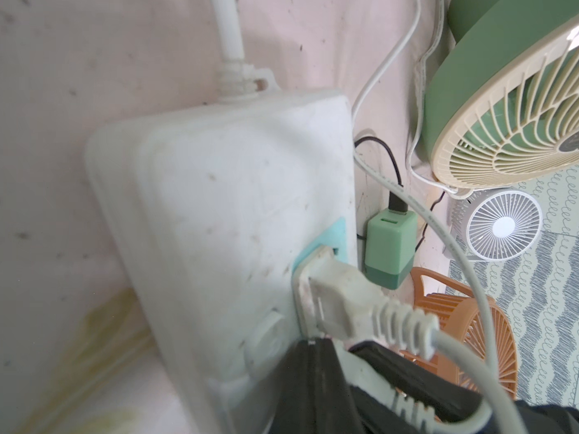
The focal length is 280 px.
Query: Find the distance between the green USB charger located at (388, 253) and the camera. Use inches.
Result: 7.3
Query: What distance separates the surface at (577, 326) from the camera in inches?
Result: 19.1
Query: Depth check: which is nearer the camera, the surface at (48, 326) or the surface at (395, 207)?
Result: surface at (48, 326)
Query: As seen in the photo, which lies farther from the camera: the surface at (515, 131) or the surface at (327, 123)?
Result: surface at (515, 131)
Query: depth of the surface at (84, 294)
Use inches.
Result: 2.8
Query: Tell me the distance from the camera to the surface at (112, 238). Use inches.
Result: 2.9
